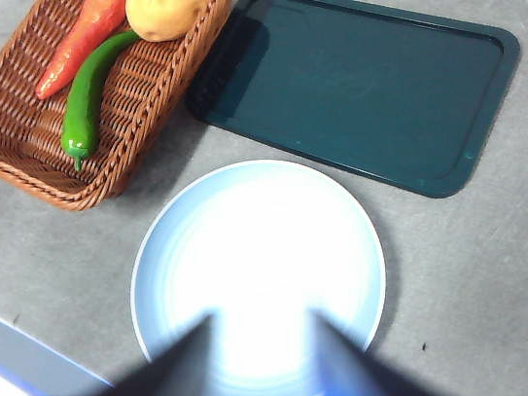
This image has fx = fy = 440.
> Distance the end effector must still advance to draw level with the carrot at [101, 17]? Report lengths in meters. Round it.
Close to 0.38 m.
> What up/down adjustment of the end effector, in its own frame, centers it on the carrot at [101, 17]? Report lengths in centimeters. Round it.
Move the gripper 11 cm up.
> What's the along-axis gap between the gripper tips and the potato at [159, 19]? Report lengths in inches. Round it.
13 in forward.
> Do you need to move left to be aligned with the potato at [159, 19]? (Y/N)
Y
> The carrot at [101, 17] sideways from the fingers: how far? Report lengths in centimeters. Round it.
About 16 cm to the left, I think.
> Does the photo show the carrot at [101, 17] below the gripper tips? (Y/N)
N.
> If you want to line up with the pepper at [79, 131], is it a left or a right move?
Left, no doubt.
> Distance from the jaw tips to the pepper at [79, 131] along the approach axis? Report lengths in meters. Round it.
0.30 m in the pointing direction.
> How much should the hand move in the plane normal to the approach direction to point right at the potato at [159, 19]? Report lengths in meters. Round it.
Move 0.09 m to the left and 0.11 m up.
